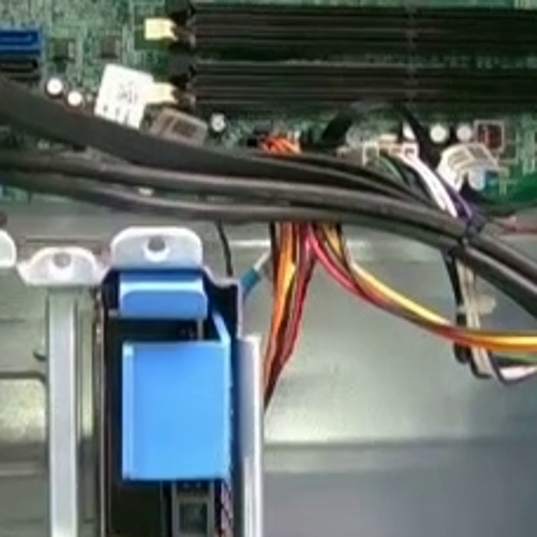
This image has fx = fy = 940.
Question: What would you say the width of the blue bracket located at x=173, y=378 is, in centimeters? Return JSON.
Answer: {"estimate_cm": 2.2}

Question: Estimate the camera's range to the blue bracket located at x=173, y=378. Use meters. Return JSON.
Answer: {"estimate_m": 0.180}

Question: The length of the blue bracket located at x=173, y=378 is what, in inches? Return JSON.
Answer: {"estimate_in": 1.6}

